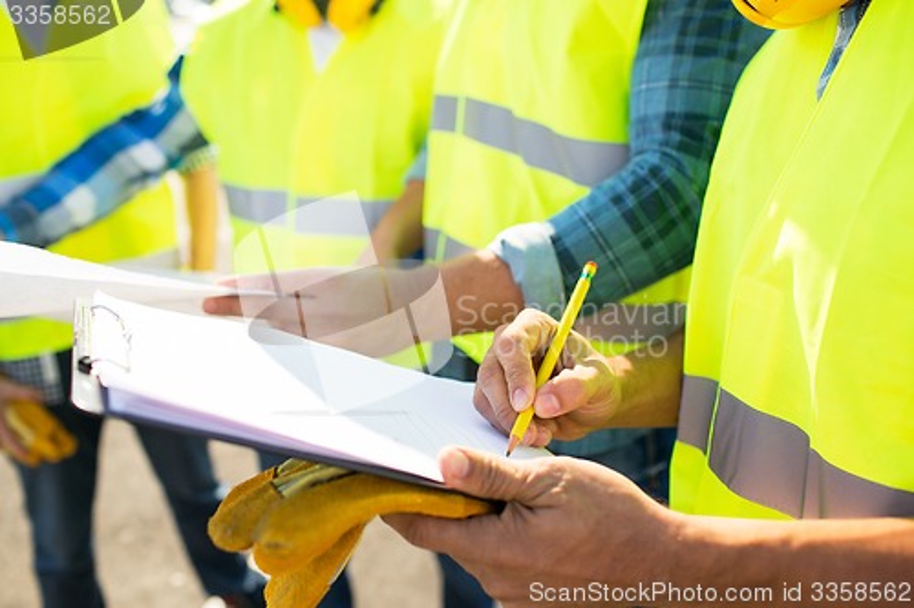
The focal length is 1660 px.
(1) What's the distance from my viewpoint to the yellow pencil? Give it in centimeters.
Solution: about 117.4 centimeters
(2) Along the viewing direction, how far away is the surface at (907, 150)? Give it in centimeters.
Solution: about 104.2 centimeters
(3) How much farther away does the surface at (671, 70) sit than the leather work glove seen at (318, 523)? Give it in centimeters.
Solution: about 40.8 centimeters
